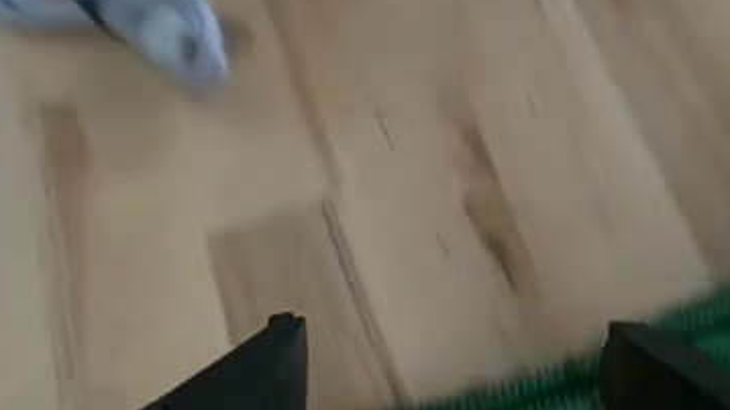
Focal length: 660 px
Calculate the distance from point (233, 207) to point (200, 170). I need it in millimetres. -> I'd say 17 millimetres.
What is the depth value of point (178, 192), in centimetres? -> Somewhere near 20.4 centimetres.
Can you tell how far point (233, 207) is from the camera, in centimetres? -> Looks like 20.0 centimetres.
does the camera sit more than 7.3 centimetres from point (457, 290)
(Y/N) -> Y.
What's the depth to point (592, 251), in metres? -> It's roughly 0.174 metres from the lens.
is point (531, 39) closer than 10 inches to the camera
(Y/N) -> Y.
